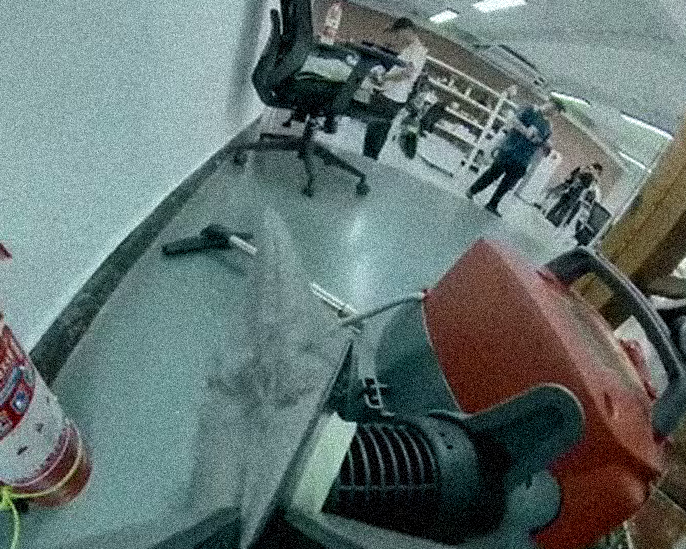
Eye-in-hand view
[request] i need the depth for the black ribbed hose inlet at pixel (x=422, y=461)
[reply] 10.9 centimetres
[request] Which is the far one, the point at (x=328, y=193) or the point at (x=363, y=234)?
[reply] the point at (x=328, y=193)
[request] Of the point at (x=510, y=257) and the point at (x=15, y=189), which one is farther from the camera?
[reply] the point at (x=15, y=189)
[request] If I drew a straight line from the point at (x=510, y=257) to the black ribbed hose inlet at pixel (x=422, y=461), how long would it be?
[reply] 14.3 centimetres
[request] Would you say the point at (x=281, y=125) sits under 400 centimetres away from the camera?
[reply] yes
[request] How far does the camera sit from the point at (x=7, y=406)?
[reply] 13.4 centimetres
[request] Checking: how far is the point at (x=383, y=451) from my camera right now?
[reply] 10.7 centimetres
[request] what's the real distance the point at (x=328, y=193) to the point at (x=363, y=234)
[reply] 34.8 centimetres
